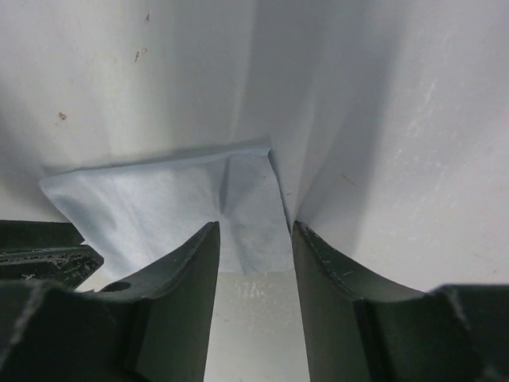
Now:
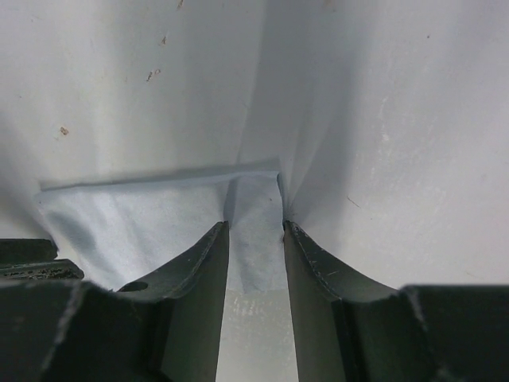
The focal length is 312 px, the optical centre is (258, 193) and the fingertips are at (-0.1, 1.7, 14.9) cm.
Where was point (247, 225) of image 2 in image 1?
[242, 205]
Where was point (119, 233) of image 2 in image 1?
[121, 216]
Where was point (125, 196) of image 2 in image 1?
[122, 178]
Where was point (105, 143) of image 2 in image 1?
[101, 126]
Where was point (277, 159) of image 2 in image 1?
[268, 136]
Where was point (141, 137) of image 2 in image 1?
[134, 119]
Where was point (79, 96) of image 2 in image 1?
[73, 80]
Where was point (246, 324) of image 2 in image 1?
[248, 306]
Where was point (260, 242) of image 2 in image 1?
[257, 222]
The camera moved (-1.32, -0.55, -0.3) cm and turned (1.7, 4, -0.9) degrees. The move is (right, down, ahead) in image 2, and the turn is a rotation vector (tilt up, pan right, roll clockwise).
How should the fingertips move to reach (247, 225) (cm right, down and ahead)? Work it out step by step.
In image 1: (242, 205)
Lens distortion: small
Corrected for the turn = (242, 205) rotated by (-1.7, -4, 0.9) degrees = (220, 214)
Shift in x = 220 - 247 = -27 px
Pixels from centre = 220 - 258 = -38 px
Depth = (focal length · move right - pixels from centre · move ahead) / shift = (312 · (-1.32) - (-38) · (-0.3)) / (-27) = (-411.84 - 11.4) / (-27) = -423.24 / (-27) = 15.7 cm
Right of the camera = (x - centre x) · depth / focal length = (247 - 258) · 15.7 / 312 = -0.6 cm
Down from the camera = (y - centre y) · depth / focal length = (225 - 193) · 15.7 / 312 = 1.6 cm
From the fingertips = (right, down, depth) - fingertips = (-0.6, 1.6, 15.7) - (-0.1, 1.7, 14.9) = (-0.5, -0.1, 0.8) cm
Would closing now pinch that exact spot? maybe
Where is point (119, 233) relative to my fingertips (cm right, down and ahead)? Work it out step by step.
In image 1: (121, 216)
Lens distortion: small
Corrected for the turn = (121, 216) rotated by (-1.7, -4, 0.9) degrees = (93, 224)
Shift in x = 93 - 119 = -26 px
Pixels from centre = 93 - 258 = -165 px
Depth = (focal length · move right - pixels from centre · move ahead) / shift = (312 · (-1.32) - (-165) · (-0.3)) / (-26) = (-411.84 - 49.5) / (-26) = -461.34 / (-26) = 17.7 cm
Right of the camera = (x - centre x) · depth / focal length = (119 - 258) · 17.7 / 312 = -7.9 cm
Down from the camera = (y - centre y) · depth / focal length = (233 - 193) · 17.7 / 312 = 2.3 cm
From the fingertips = (right, down, depth) - fingertips = (-7.9, 2.3, 17.7) - (-0.1, 1.7, 14.9) = (-7.8, 0.6, 2.8) cm
Would closing now pinch that exact spot? no
